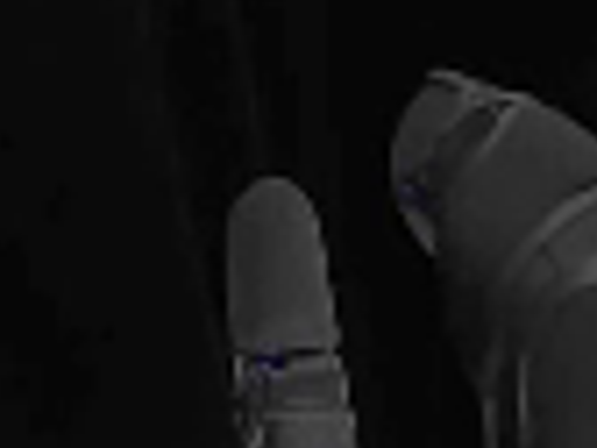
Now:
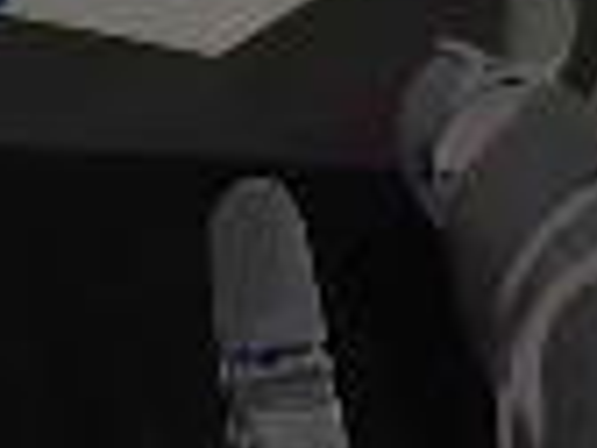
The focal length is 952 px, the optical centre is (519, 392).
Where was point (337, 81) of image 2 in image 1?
out of view
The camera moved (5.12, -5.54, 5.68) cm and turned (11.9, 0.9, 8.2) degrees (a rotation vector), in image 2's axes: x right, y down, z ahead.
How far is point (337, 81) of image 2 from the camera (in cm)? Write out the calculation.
In image 1: out of view, so can't triangulate
Estimated depth ≈ 49.3 cm
